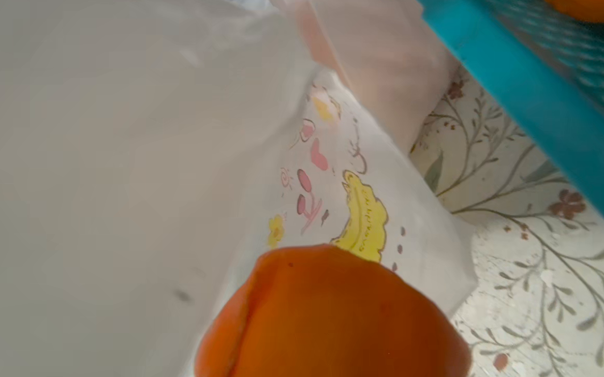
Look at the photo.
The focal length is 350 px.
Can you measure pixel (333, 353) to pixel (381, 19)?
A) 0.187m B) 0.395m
A) 0.187m
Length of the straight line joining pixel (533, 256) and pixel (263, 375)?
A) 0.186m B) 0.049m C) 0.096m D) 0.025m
A) 0.186m
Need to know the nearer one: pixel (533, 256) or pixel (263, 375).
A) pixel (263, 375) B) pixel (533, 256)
A) pixel (263, 375)
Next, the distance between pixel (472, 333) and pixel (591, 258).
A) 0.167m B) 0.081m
B) 0.081m
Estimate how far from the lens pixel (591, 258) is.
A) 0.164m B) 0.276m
A) 0.164m
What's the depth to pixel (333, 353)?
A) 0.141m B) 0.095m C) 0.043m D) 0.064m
D) 0.064m
